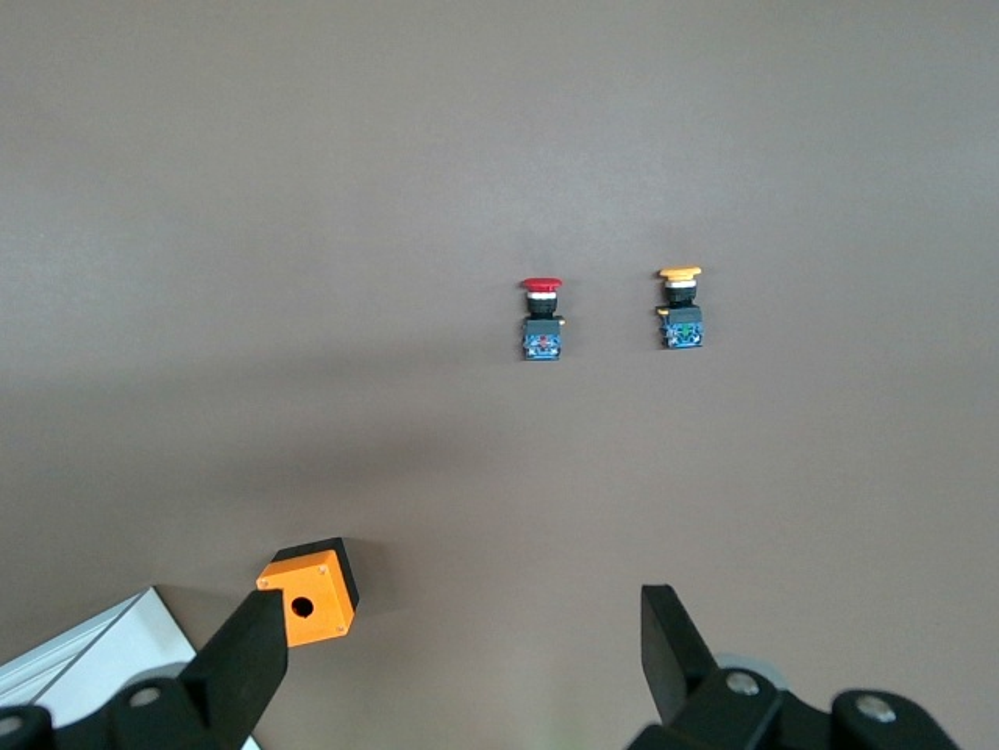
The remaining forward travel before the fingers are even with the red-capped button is 17 inches.
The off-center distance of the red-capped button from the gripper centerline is 2 inches to the right.
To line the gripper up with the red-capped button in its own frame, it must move 4 inches up.
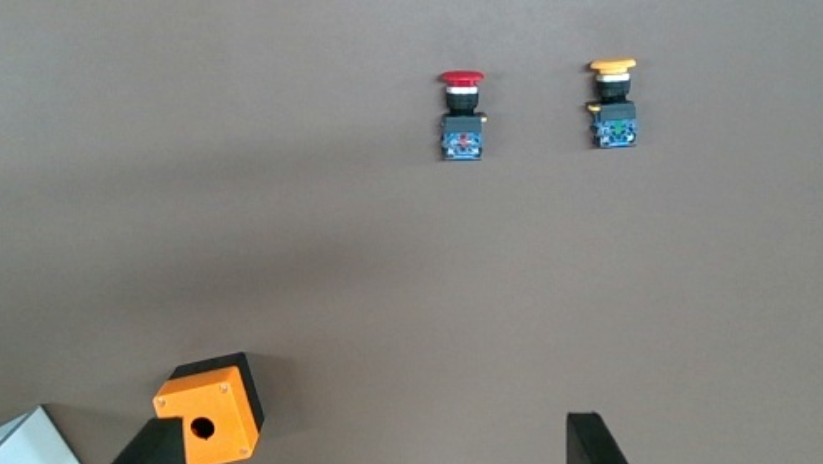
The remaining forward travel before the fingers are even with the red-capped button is 16 inches.
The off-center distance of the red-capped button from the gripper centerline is 2 inches to the right.
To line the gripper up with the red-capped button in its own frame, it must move 4 inches up.
